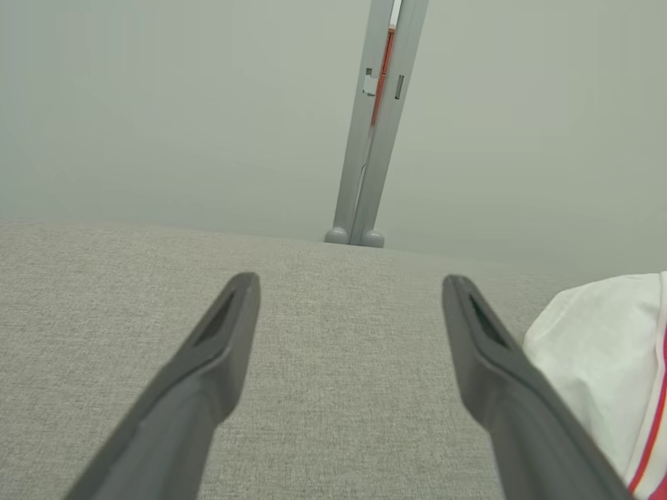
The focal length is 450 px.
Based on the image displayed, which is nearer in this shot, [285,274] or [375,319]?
[375,319]

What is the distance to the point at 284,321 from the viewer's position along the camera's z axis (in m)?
0.309

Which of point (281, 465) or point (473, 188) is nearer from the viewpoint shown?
point (281, 465)

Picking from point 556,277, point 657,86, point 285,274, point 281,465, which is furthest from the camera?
point 657,86

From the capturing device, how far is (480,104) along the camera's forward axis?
70.1 centimetres

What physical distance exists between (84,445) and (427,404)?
18.3 centimetres

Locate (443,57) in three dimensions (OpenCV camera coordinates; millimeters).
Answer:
(163, -284, 662)

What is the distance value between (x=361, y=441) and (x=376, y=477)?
21 millimetres

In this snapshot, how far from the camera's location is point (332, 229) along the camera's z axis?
778 millimetres

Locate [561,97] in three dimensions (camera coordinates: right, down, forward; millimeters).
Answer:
(364, -244, 709)

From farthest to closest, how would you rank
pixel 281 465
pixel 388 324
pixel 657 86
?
pixel 657 86 → pixel 388 324 → pixel 281 465

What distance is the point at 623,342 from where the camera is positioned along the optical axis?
10.08 inches

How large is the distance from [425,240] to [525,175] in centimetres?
20.4

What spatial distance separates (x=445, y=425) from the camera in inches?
9.79

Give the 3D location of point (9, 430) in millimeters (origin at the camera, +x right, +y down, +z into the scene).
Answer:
(-156, 87, 207)

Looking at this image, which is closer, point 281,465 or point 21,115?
point 281,465

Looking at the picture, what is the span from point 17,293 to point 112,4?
0.457 metres

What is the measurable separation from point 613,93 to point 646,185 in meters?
0.204

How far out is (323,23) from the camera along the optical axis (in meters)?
0.622

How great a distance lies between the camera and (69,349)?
0.258 meters

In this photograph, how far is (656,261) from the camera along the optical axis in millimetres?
898

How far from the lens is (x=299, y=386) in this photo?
0.259 metres

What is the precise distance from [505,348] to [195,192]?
69.3 centimetres
